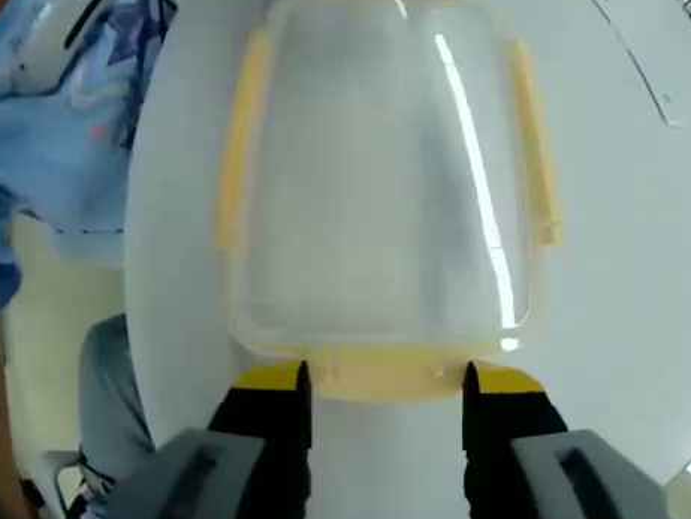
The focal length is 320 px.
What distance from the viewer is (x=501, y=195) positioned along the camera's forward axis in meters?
0.187

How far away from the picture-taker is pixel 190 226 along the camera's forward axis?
0.197 meters

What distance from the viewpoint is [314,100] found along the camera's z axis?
0.199m

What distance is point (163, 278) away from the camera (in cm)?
19.3

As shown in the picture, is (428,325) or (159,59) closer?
(428,325)

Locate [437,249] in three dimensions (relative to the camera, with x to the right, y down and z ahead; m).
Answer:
(0.056, -0.006, 0.186)

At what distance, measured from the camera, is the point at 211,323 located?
0.616 feet

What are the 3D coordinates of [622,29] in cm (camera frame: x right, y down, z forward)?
(38.3, -32.1, 21.7)

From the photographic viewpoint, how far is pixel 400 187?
0.192m

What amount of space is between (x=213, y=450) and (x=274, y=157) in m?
0.177

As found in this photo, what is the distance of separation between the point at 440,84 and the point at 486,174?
3.01 inches

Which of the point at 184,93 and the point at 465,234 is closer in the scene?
the point at 465,234

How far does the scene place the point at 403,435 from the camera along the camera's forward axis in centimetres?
17.5

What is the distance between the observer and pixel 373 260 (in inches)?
7.40

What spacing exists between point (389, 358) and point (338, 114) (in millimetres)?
160

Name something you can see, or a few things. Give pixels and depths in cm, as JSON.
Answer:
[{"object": "box", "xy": [386, 163], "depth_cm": 19.4}]

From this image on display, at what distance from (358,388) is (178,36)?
33.9cm
